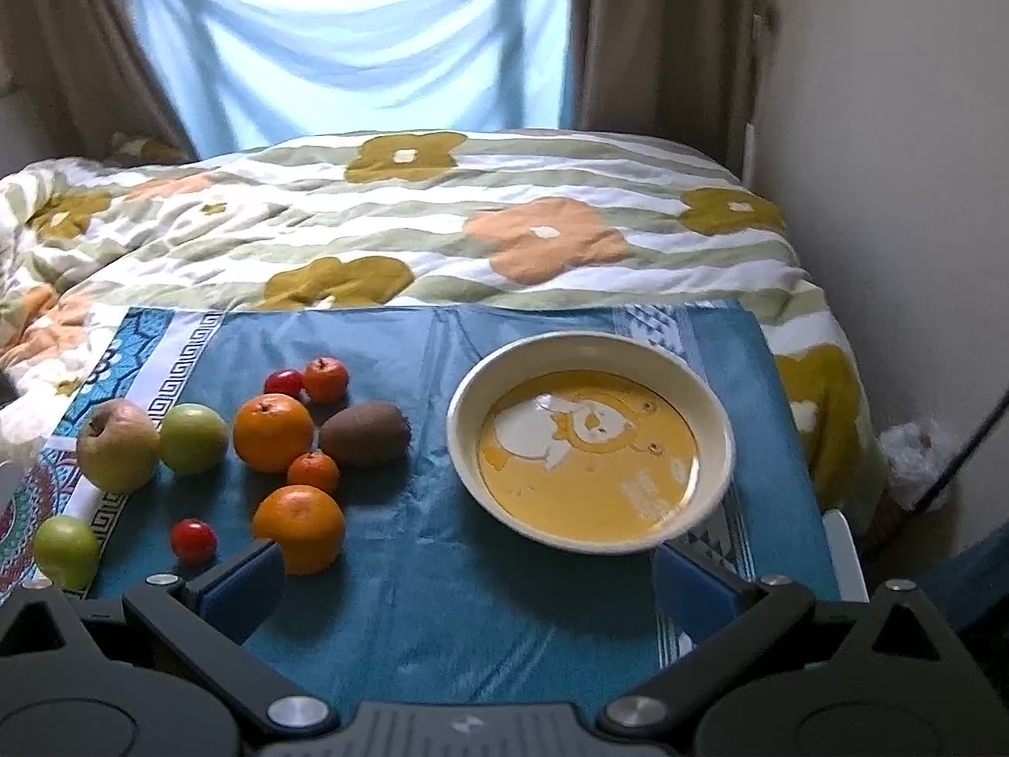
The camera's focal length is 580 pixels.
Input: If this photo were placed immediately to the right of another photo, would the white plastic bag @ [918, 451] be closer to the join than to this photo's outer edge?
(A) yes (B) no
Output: (B)
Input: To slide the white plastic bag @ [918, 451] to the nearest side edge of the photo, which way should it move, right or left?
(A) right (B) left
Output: (A)
